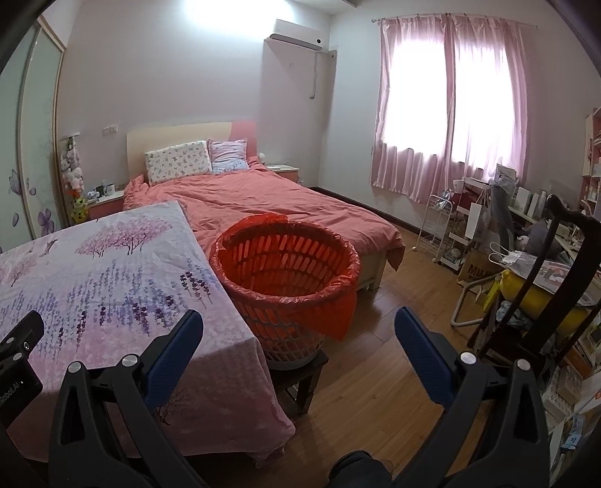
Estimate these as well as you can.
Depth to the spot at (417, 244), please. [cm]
207.9 cm
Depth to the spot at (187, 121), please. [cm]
202.7 cm
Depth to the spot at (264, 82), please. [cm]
231.7 cm
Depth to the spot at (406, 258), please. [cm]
188.0 cm
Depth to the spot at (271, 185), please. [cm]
182.8 cm
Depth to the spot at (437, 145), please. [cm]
186.8 cm
